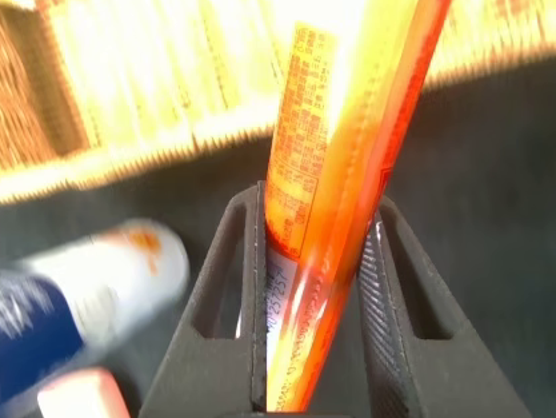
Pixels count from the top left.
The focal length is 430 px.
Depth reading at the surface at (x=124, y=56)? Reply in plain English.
24.4 cm or so.
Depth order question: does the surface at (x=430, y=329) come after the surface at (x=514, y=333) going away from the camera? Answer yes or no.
No.
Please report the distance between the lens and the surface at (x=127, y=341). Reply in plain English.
About 28.7 cm from the camera.
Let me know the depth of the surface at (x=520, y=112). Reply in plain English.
20.4 cm, roughly.
